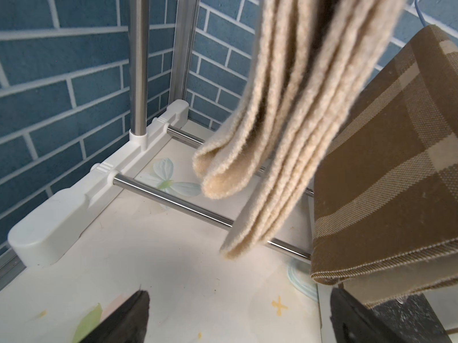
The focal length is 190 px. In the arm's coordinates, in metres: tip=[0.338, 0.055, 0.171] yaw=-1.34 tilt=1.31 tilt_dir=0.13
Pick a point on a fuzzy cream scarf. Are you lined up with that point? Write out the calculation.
Fuzzy cream scarf: pixel (338, 49)
Spot straight below the gripper: below the picture
Gap right in the picture ≈ -0.003 m
Gap up in the picture ≈ 0.035 m
Picture right, in the arm's axes = (cos(yaw), sin(yaw)) = (cos(-1.34), sin(-1.34)) = (0.229, -0.973)
Picture up, in the arm's axes = (-sin(yaw), cos(yaw)) = (0.973, 0.229)
Move = gap right × picture right + gap up × picture up = -0.003 × (0.229, -0.973) + 0.035 × (0.973, 0.229) = (0.033, 0.011) m
Target = tip + move = (0.338, 0.055) + (0.033, 0.011) = (0.371, 0.066) m
Distance to move = √(0.033² + 0.011²) = 0.035 m
Lined up (within 0.02 m)? 0.035 ≥ 0.02, so no
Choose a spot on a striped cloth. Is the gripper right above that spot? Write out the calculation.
Striped cloth: pixel (418, 175)
Spot straight below the gripper: below the picture
Gap right in the picture ≈ 0.152 m
Gap up in the picture ≈ 0.095 m
Picture right, in the arm's axes = (cos(yaw), sin(yaw)) = (cos(-1.34), sin(-1.34)) = (0.229, -0.973)
Picture up, in the arm's axes = (-sin(yaw), cos(yaw)) = (0.973, 0.229)
Move = gap right × picture right + gap up × picture up = 0.152 × (0.229, -0.973) + 0.095 × (0.973, 0.229) = (0.127, -0.126) m
Target = tip + move = (0.338, 0.055) + (0.127, -0.126) = (0.465, -0.071) m
Distance to move = √(0.127² + (-0.126)²) = 0.179 m
Lined up (within 0.02 m)? 0.179 ≥ 0.02, so no
